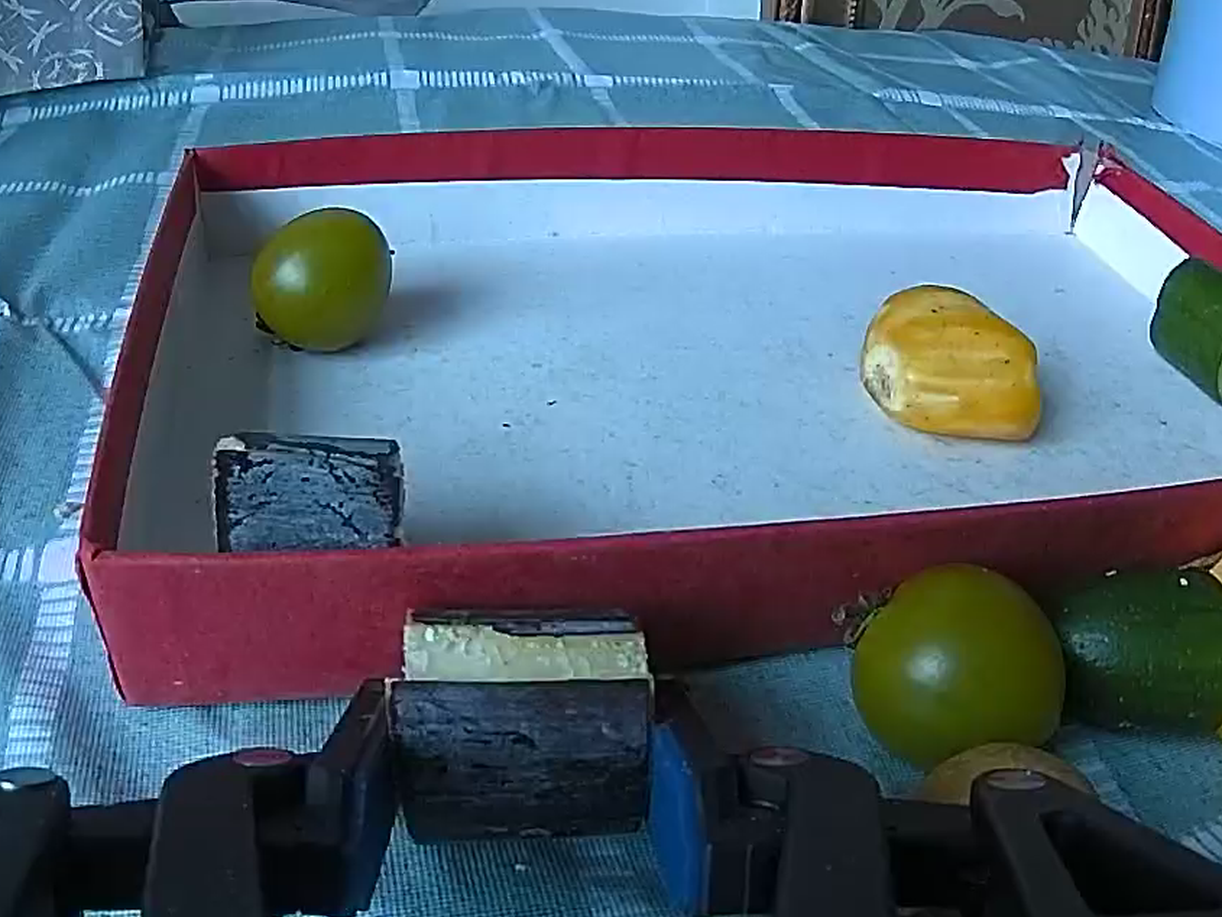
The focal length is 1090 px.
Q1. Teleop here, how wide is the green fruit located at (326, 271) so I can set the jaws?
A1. I'd say 34 millimetres.

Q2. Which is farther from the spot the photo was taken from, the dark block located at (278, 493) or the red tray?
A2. The red tray, by depth.

